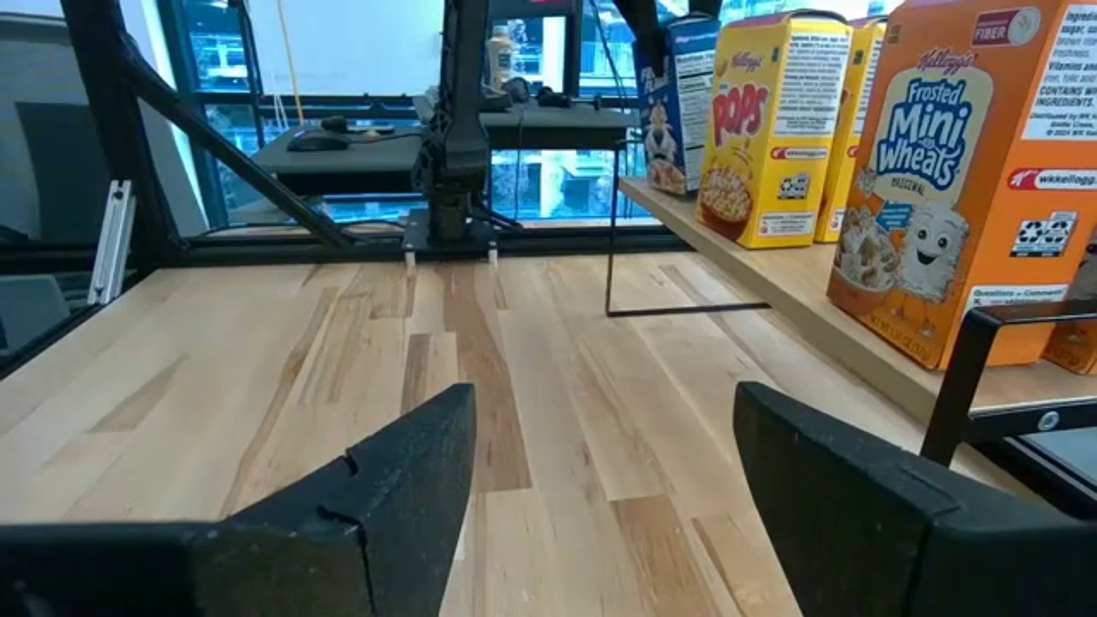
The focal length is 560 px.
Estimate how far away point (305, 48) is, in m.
3.01
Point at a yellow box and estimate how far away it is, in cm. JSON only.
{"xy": [782, 52], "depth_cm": 28.2}
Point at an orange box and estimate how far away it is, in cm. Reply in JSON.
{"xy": [972, 197], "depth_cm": 17.8}
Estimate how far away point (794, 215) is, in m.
0.32
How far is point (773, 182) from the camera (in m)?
0.31
